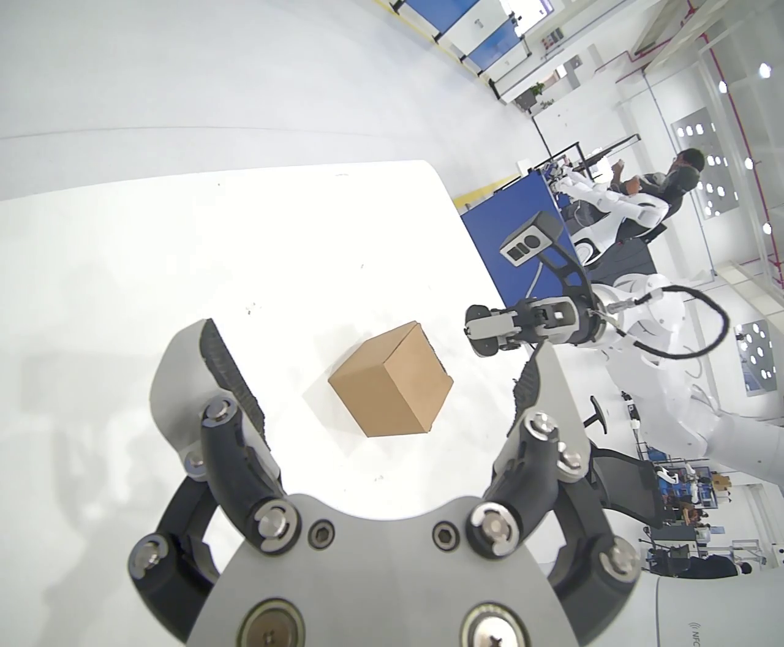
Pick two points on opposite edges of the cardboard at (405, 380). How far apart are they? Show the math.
True span ≈ 10.9 cm
Opposite edges: (351, 413), (439, 361)
Span in the image = √((439 - 351)² + (413 - 361)²) = 102 px
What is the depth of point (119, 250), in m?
0.201
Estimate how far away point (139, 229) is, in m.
0.214
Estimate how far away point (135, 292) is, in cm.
20.1
